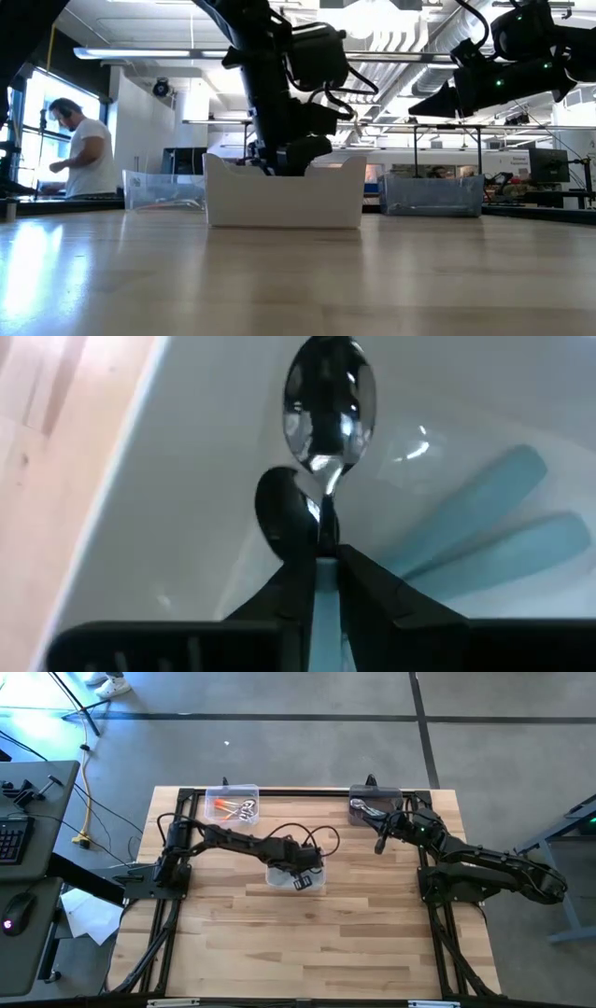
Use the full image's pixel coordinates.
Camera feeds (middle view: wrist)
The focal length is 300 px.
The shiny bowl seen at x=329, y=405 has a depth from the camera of 0.097 m.
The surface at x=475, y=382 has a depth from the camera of 0.113 m.
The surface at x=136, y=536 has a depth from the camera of 0.144 m.
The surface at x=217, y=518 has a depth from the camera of 0.138 m.
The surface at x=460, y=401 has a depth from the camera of 0.111 m.
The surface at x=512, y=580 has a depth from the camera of 0.109 m.
